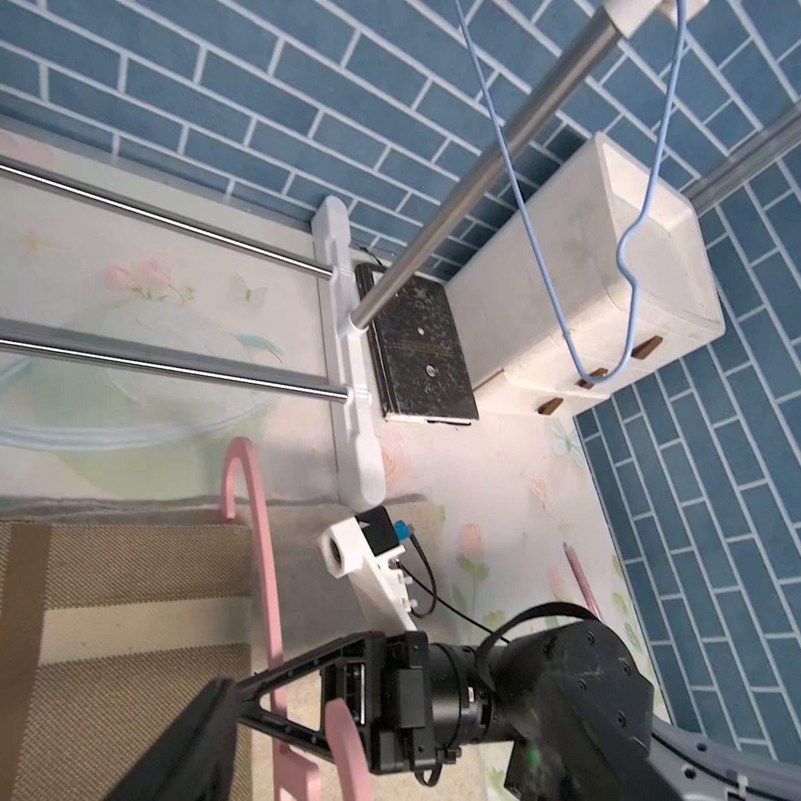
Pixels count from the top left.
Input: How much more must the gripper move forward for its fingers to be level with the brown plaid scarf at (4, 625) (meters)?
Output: 0.139 meters
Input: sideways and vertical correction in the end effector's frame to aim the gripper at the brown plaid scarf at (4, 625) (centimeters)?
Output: Left: 24.3 centimeters; down: 14.3 centimeters
